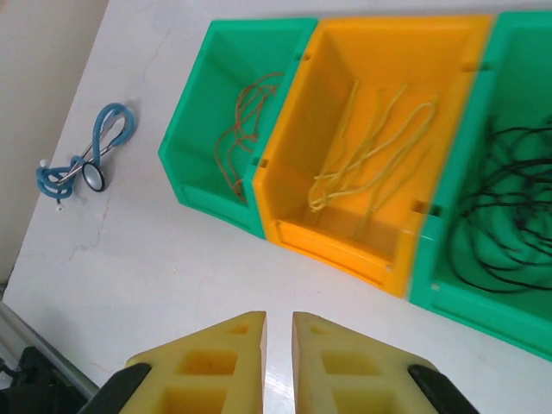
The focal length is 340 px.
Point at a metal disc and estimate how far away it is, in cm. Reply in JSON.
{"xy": [92, 176], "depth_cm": 47.9}
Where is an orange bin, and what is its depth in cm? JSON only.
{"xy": [359, 59], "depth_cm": 27.7}
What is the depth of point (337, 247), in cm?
24.6
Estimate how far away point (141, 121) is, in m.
0.48
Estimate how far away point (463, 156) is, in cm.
18.6
